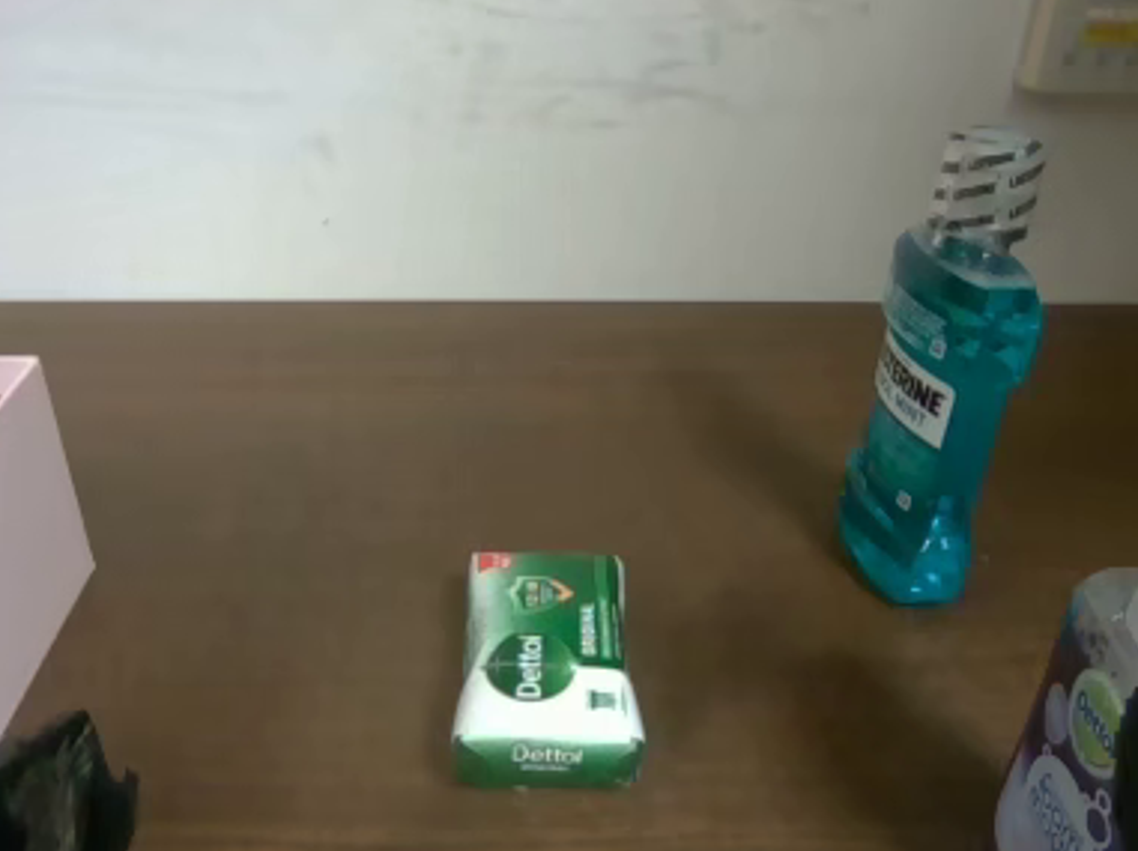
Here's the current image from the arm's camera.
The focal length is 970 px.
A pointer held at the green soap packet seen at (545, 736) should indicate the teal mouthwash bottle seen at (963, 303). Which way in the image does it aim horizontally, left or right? Right
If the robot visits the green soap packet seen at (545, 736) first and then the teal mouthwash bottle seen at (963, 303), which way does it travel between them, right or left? Right
